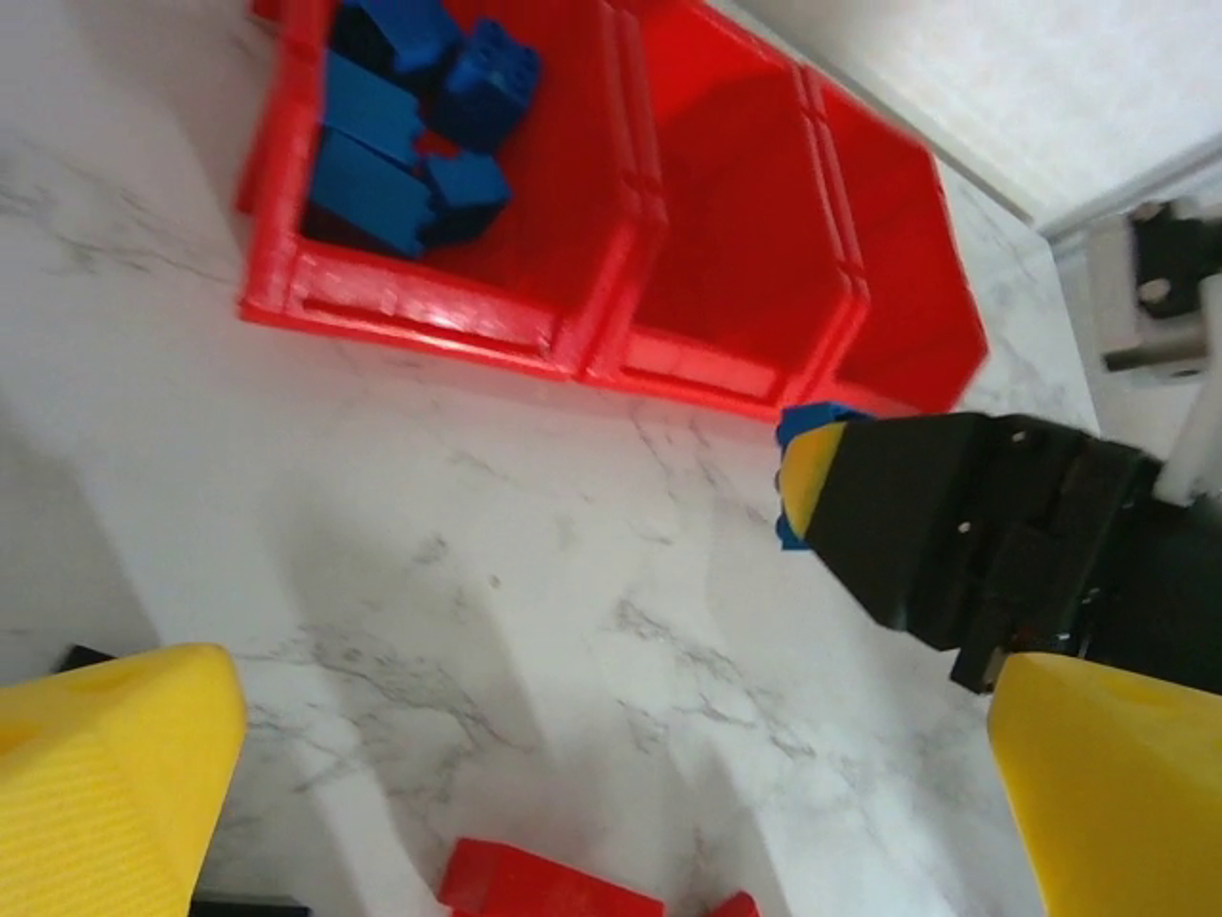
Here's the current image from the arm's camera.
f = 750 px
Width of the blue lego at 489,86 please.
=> 0.033 meters
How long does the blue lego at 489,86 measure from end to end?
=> Estimated 0.047 meters.
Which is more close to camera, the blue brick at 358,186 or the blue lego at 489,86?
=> That would be the blue brick.
